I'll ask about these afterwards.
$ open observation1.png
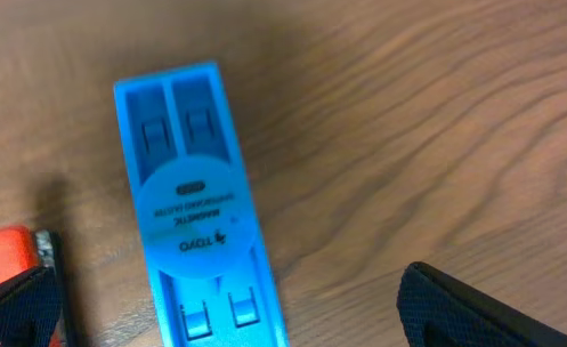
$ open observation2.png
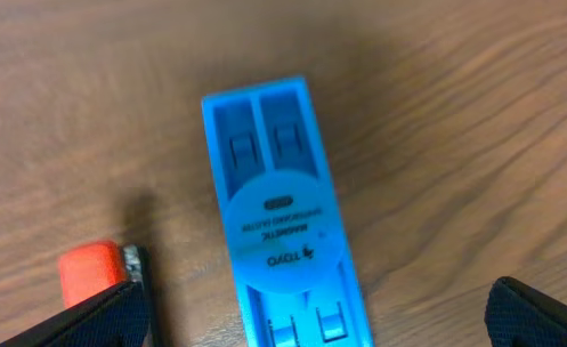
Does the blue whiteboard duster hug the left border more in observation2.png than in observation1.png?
No
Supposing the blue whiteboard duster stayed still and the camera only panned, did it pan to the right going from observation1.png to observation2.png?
No
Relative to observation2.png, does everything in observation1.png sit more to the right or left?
Left
